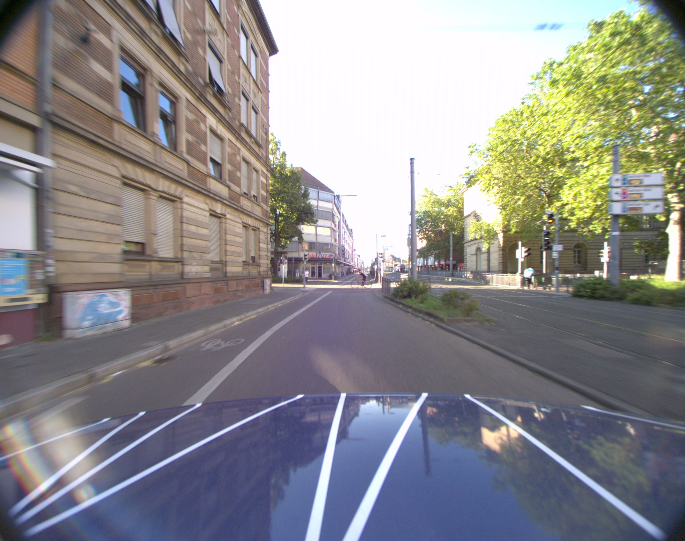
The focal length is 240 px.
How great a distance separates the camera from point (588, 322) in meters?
7.29

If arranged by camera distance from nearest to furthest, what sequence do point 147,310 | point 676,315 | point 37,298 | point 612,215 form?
point 37,298, point 147,310, point 676,315, point 612,215

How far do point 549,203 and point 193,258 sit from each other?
2974 centimetres

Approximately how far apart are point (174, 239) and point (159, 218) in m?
0.82

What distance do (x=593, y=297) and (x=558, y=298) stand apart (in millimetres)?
3387

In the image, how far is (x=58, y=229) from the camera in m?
5.28

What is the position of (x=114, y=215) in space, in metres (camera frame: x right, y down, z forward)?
(-6.17, -1.54, 6.46)

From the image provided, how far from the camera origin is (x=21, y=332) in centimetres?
468

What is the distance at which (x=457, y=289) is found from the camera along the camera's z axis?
20.6 meters

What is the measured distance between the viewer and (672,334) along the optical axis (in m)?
6.07

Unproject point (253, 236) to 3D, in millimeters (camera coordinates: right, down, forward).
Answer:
(-5619, -2276, 14880)

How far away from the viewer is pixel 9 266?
4313mm

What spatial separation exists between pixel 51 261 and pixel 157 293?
2.73m

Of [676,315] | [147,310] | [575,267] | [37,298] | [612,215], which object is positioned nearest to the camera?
[37,298]

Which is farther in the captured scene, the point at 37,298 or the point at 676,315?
the point at 676,315

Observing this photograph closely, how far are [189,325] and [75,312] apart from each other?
8.07 ft

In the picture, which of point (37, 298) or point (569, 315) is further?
point (569, 315)

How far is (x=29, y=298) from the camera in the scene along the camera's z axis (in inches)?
180

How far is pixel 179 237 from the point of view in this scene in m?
8.71

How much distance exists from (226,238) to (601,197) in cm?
2620

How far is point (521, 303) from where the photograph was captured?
11.8 metres

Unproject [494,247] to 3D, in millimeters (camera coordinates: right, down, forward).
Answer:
(21187, -3553, 33925)
